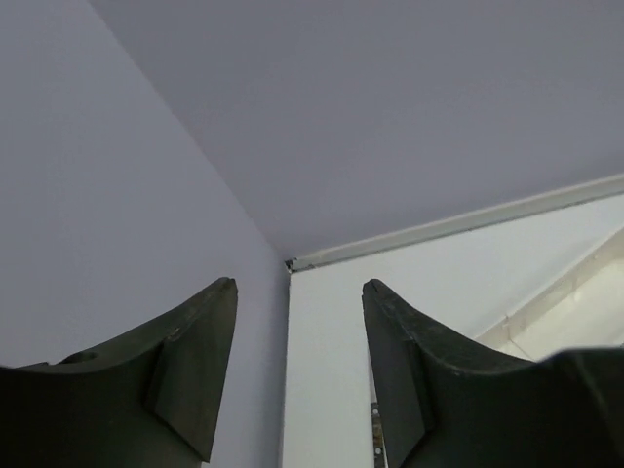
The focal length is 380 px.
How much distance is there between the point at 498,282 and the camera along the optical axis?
51.0 centimetres

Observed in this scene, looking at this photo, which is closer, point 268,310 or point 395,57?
point 395,57

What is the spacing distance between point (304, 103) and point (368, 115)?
0.087 meters

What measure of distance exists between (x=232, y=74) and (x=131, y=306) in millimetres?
295

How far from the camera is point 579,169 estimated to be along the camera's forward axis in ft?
1.860

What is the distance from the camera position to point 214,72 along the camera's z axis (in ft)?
1.517

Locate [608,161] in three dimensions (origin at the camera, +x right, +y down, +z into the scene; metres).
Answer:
(0.434, -0.115, 0.557)

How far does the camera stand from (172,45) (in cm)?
43.4

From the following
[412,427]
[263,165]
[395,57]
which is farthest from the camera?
[263,165]

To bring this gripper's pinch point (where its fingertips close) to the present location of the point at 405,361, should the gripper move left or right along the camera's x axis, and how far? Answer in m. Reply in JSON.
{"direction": "right", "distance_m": 0.025}

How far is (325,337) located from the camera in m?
0.551

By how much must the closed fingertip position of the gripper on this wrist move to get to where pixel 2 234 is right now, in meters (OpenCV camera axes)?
(-0.209, -0.020, 0.110)

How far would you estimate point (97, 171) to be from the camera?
0.353 m

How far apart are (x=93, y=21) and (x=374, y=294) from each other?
442 millimetres

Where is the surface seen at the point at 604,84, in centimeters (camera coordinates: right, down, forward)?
(37.0, -19.8, 48.1)

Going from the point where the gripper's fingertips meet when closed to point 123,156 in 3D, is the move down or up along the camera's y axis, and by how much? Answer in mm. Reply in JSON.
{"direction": "up", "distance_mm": 102}

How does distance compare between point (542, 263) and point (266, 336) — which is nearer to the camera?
point (542, 263)

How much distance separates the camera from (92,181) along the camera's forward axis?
344 mm

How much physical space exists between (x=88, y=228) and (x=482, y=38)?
0.461 metres

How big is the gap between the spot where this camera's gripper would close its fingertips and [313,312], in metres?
0.444

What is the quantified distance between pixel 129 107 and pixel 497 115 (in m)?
0.465

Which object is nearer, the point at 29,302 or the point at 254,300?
the point at 29,302

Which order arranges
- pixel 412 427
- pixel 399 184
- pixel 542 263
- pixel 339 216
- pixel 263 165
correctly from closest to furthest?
1. pixel 412 427
2. pixel 542 263
3. pixel 263 165
4. pixel 399 184
5. pixel 339 216

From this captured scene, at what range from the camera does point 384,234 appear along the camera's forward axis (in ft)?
2.056

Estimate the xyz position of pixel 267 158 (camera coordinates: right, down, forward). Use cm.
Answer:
(-7.0, -12.1, 56.8)

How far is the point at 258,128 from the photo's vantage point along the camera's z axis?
1.725 feet

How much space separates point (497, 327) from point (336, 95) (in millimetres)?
353
